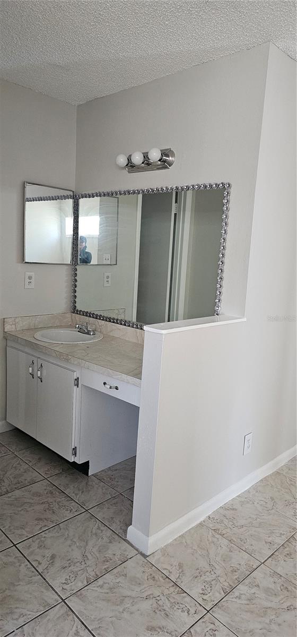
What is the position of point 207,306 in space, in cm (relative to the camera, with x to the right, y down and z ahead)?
(31, -7, 231)

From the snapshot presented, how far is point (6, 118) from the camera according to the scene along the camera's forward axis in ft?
8.61

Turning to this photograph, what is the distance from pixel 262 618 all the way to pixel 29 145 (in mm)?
2735

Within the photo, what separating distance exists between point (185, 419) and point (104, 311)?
3.84ft

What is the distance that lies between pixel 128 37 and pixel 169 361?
1.48 meters

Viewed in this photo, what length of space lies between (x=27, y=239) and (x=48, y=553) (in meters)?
1.81

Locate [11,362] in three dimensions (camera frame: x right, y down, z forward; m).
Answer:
(-0.87, 0.28, 2.79)

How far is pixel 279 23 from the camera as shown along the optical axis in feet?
5.93

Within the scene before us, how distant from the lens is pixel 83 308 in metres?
3.05

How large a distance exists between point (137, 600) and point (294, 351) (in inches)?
62.5

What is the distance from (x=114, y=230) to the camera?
2771 mm

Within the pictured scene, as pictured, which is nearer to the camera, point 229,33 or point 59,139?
point 229,33

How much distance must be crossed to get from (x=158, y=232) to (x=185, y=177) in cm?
34

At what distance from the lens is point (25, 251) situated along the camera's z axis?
280cm

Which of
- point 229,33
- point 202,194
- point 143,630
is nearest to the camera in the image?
point 143,630

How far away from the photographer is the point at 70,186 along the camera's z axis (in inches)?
120

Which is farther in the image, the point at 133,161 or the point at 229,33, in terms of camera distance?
the point at 133,161

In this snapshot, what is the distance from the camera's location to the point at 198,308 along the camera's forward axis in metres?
2.35

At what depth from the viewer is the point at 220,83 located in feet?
7.07

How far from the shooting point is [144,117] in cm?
253

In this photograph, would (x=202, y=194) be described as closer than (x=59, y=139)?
Yes

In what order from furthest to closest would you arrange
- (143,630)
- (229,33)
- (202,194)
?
(202,194) → (229,33) → (143,630)

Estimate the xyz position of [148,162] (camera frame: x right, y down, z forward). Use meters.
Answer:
(0.00, -0.89, 2.50)
